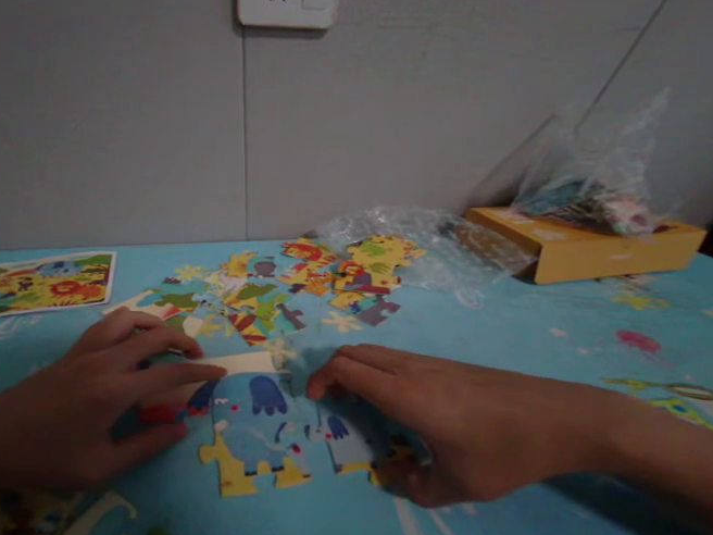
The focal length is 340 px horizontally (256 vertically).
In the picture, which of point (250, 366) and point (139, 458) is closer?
point (139, 458)

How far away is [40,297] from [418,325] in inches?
14.94

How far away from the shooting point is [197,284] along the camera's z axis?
1.119 feet

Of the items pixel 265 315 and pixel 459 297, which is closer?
pixel 265 315

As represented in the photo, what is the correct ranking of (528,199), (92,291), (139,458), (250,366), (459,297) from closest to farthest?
1. (139,458)
2. (250,366)
3. (92,291)
4. (459,297)
5. (528,199)

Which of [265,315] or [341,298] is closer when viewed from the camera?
[265,315]

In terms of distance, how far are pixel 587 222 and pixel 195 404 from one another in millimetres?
490

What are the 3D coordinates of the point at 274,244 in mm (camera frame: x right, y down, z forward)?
(-112, -41, 446)

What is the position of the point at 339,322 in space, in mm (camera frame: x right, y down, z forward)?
(-18, 70, 330)

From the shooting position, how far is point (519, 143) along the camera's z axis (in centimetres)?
48.5

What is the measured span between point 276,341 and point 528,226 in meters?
0.354

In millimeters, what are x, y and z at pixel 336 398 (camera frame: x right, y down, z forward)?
(-16, 126, 251)

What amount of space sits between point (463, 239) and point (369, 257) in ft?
0.424

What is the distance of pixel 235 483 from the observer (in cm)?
18.4

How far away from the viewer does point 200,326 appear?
287 mm

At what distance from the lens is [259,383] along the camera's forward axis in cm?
24.7

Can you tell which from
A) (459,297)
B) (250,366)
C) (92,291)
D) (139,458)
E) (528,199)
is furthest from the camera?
(528,199)

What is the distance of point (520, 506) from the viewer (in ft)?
0.728

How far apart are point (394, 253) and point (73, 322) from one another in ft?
1.176

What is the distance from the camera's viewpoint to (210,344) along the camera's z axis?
0.271 metres

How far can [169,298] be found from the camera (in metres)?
0.310

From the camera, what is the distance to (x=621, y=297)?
46.1 cm

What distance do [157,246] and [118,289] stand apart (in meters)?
0.119
